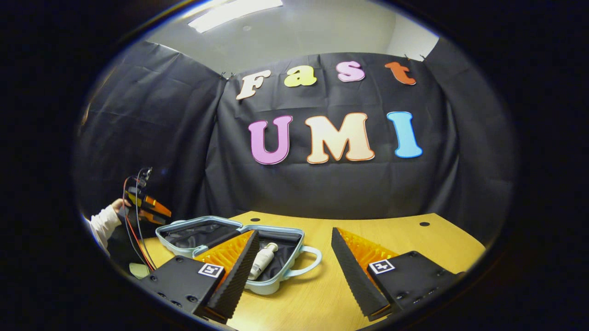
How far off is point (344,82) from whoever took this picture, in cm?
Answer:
79 centimeters
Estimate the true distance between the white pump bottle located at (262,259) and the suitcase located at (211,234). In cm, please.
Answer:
26 centimeters
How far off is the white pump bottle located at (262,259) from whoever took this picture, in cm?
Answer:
30 centimeters
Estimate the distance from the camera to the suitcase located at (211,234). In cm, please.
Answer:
43 centimeters
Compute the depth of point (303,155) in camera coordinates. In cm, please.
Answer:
83 centimeters
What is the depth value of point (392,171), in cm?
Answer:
65 centimeters
